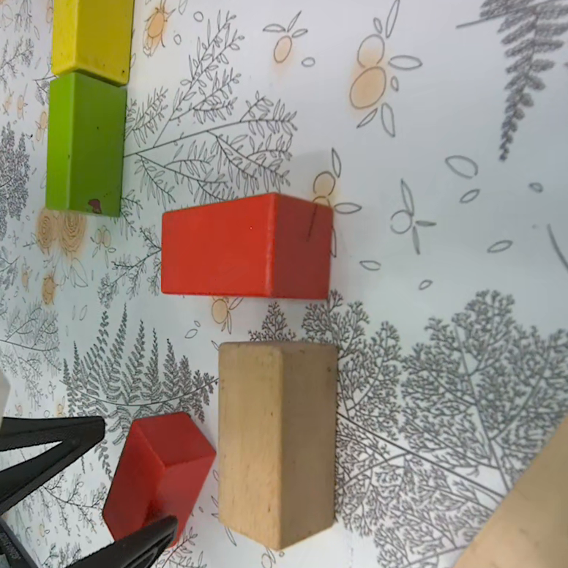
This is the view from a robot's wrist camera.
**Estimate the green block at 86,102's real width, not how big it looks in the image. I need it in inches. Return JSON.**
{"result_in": 1.5}

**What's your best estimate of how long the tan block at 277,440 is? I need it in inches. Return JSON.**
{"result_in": 2.3}

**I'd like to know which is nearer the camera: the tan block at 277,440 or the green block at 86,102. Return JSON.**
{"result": "tan block"}

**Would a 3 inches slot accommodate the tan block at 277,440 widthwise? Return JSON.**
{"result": true}

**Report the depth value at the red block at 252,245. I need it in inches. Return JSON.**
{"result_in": 6.0}

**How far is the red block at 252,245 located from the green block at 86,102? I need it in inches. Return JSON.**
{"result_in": 5.8}

